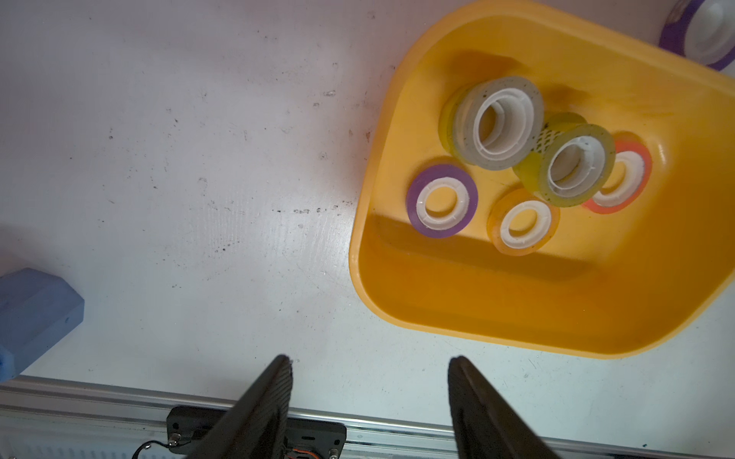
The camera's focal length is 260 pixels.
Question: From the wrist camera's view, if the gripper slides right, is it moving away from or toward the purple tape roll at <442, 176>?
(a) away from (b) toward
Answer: (b) toward

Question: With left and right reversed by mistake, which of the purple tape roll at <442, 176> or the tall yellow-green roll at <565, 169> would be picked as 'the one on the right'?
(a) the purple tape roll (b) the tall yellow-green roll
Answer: (a) the purple tape roll

